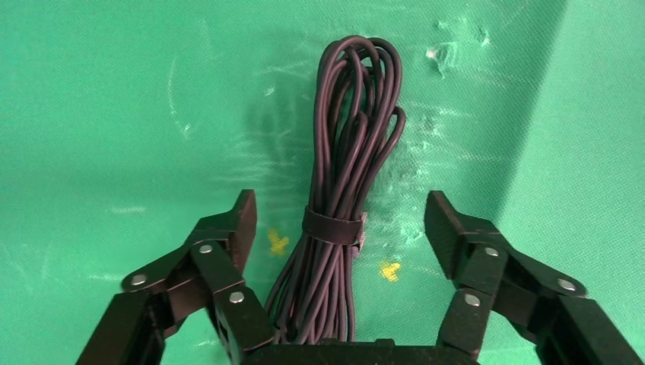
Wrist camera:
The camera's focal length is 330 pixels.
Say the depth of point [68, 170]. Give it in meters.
0.182

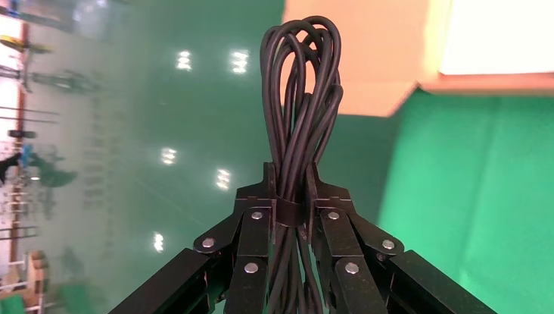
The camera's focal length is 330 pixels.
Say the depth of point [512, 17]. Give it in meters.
0.357

